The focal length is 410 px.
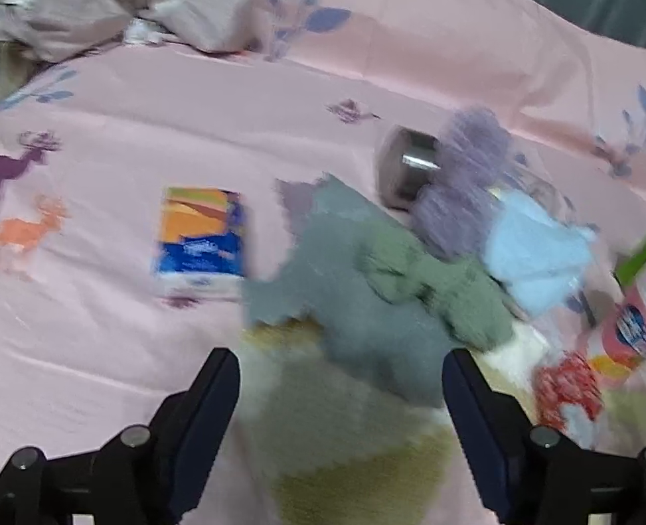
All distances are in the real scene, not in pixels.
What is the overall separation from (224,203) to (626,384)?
1.134 ft

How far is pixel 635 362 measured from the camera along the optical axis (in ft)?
0.743

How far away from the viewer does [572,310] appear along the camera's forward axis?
1.003 feet

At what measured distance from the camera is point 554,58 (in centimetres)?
49.4

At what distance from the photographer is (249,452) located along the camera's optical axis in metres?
0.178

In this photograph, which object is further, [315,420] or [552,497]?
[315,420]

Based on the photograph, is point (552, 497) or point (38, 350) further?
point (38, 350)

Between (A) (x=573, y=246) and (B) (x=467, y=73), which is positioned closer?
(A) (x=573, y=246)

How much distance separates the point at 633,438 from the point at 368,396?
0.227m

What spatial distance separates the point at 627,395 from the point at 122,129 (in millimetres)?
479

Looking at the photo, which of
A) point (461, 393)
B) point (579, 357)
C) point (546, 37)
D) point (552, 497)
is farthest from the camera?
point (546, 37)

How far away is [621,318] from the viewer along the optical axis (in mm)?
232

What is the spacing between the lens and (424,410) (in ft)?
0.626

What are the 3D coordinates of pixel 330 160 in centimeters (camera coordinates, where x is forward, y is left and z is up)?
(34.9, -0.7, 8.9)

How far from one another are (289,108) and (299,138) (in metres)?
0.055

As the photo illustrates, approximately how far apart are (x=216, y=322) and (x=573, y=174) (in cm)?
51.3

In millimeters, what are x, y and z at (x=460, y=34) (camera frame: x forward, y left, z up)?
(483, -189, 320)

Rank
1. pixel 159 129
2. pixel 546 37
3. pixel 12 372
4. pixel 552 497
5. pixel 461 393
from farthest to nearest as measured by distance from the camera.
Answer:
pixel 546 37 → pixel 159 129 → pixel 12 372 → pixel 461 393 → pixel 552 497

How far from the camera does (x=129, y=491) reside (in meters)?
0.056

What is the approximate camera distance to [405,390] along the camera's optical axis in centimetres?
18.4

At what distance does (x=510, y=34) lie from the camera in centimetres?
48.2

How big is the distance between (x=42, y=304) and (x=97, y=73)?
0.287 metres

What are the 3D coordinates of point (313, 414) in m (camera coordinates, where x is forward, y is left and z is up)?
(0.194, 0.005, -0.076)
